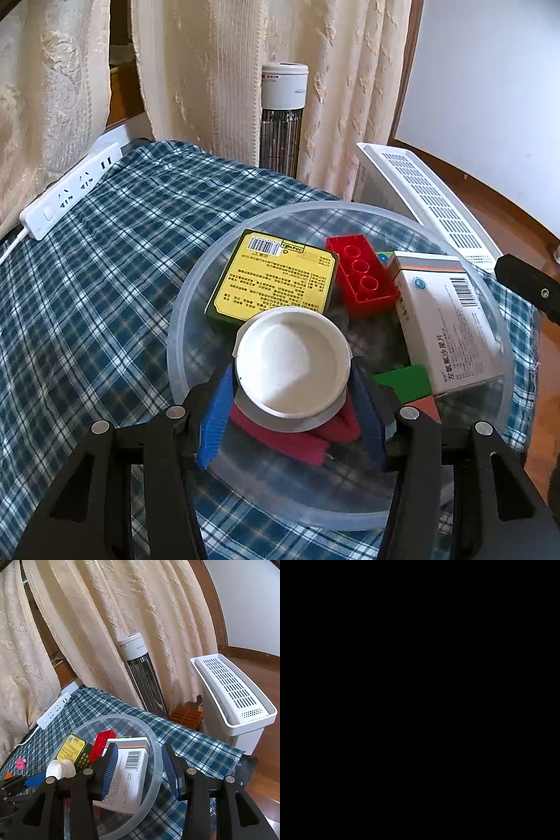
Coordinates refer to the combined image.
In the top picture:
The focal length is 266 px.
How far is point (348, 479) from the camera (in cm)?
12.0
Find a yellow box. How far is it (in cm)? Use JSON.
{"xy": [273, 280], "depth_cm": 15.3}
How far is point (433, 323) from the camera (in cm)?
14.3
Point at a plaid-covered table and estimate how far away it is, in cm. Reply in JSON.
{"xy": [96, 267], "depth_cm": 19.8}
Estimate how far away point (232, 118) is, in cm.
39.2
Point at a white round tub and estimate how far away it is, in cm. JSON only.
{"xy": [291, 358], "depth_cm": 11.6}
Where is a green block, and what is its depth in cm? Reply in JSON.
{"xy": [407, 382], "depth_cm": 12.6}
